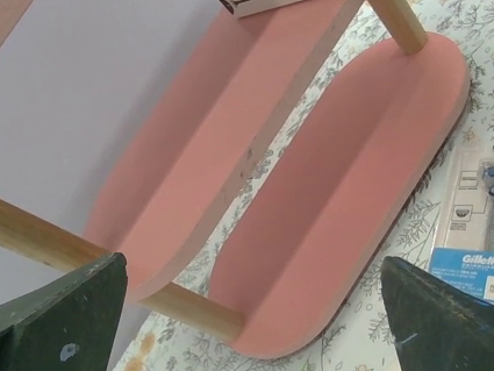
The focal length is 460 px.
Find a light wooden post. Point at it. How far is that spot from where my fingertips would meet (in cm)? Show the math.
Where the fingertips would meet: pixel (252, 265), depth ≈ 14.9 cm
Light wooden post: pixel (388, 2), depth ≈ 44.2 cm
Ahead = object depth - fingertip depth = 44.2 - 14.9 = 29.3 cm
Right of the fingertips ≈ 13.0 cm
Down from the fingertips ≈ -22.0 cm
Straight-line distance = √(ahead² + right² + down²) = √(29.3² + 13.0² + (-22.0)²) = 38.9 cm
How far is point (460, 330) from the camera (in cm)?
9.2
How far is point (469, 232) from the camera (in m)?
0.385
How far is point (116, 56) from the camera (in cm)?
51.9
